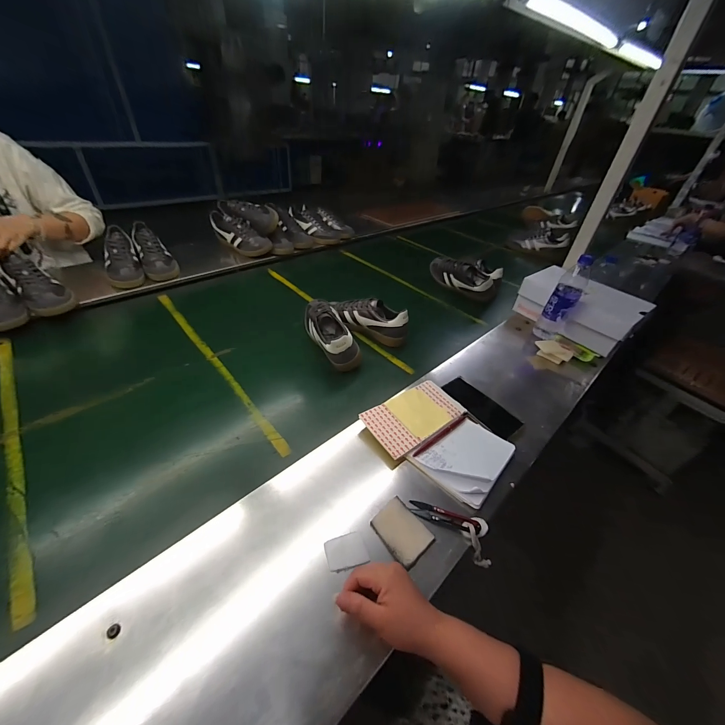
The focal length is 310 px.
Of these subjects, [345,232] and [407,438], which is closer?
[407,438]

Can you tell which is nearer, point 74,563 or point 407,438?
point 407,438

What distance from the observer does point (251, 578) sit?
908mm

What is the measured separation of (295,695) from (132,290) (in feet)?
3.308

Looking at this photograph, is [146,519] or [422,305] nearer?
[146,519]

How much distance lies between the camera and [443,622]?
31.9 cm

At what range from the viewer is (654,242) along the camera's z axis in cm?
149.0

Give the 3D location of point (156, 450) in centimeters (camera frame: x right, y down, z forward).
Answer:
(-55.2, 23.7, 81.8)

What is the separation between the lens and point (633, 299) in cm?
80.7

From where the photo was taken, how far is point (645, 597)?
122.8 centimetres

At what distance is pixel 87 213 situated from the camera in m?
0.943

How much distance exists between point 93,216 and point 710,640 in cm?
253.5

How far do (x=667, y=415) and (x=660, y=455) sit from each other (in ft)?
0.570

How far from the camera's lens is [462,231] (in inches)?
61.22

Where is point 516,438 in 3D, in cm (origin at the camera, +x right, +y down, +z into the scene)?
(29.1, 14.3, 57.7)

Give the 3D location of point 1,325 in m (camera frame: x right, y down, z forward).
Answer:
(-0.815, -0.084, 0.689)

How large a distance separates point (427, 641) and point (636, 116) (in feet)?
3.756

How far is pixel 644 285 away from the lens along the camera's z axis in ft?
5.263

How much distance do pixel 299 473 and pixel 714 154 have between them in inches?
113.52

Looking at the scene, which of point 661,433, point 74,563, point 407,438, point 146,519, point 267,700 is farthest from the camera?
point 661,433

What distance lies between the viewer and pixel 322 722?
300mm

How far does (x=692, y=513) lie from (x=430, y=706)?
1.476m

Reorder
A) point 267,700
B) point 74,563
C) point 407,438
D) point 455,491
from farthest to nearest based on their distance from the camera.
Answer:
point 74,563 → point 407,438 → point 455,491 → point 267,700
